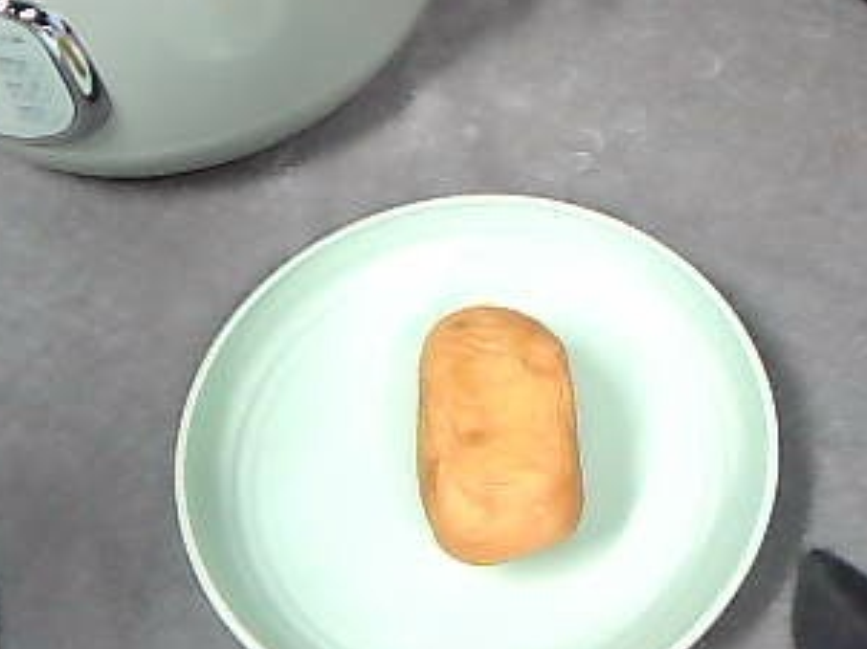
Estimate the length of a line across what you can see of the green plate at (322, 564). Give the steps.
Actual span ≈ 19.7 cm
Edges: (176, 465), (776, 465)
Span in the image = 776 - 176 = 600 px
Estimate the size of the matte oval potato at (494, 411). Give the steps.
Actual span ≈ 8.3 cm
Edges: (487, 309), (506, 559)
Span in the image = √((506 - 487)² + (559 - 309)²) = 251 px
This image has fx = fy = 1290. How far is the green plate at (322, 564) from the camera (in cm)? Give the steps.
Distance from the camera = focal length · actual span / span in the image = 1290 · 19.7 / 600 = 42.4 cm
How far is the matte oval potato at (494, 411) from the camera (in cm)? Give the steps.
Distance from the camera = focal length · actual span / span in the image = 1290 · 8.3 / 251 = 42.7 cm
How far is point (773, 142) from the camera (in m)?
0.514
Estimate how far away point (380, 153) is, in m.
0.540
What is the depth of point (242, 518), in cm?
44.0
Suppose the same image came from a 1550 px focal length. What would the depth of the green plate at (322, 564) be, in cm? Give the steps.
Distance from the camera = focal length · actual span / span in the image = 1550 · 19.7 / 600 = 50.9 cm
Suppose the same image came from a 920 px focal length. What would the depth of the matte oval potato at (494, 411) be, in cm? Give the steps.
Distance from the camera = focal length · actual span / span in the image = 920 · 8.3 / 251 = 30.4 cm
